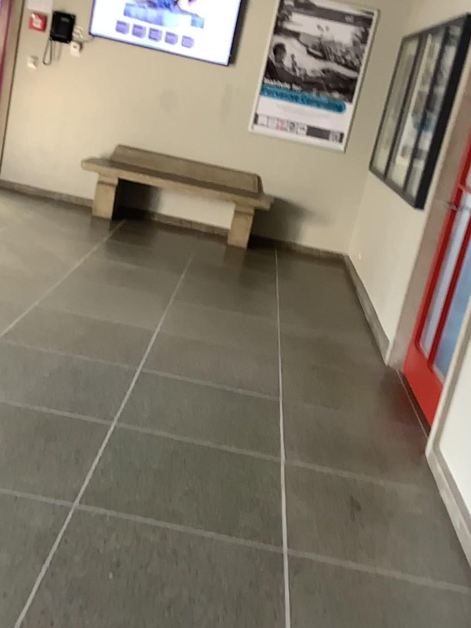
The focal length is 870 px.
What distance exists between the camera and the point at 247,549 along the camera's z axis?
2.75 meters

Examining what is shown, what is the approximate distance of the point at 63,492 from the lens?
2.84 m

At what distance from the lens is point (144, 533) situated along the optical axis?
2706 millimetres

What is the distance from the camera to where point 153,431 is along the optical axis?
3.47 meters

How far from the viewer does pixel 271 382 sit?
435 cm

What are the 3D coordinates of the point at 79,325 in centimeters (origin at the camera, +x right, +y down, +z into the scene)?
(-82, 6, 455)

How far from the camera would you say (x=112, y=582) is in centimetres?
242

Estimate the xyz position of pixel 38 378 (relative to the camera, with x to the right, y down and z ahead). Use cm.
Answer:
(-85, 28, 374)

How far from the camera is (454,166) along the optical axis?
4652 mm

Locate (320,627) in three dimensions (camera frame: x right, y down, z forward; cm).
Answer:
(24, 87, 244)

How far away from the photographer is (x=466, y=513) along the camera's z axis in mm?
3160

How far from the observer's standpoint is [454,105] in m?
4.90
